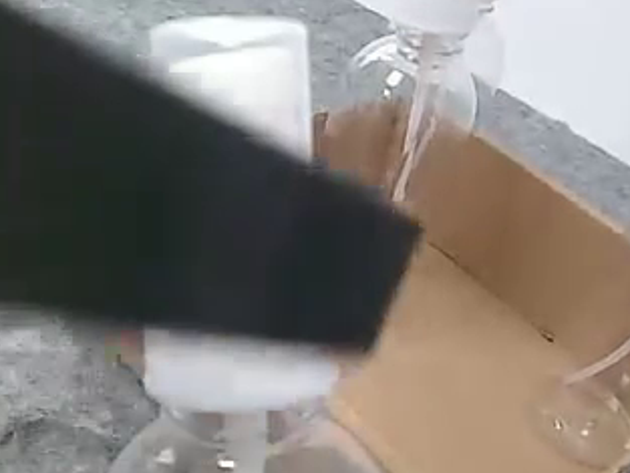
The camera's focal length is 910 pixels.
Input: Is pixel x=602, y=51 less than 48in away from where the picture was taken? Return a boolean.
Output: True
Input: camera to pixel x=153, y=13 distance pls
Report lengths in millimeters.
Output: Estimated at 605mm.
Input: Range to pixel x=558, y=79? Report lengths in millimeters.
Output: Roughly 598mm.
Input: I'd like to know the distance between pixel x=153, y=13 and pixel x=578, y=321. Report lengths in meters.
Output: Roughly 0.358m.
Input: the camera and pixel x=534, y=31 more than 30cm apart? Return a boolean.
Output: True
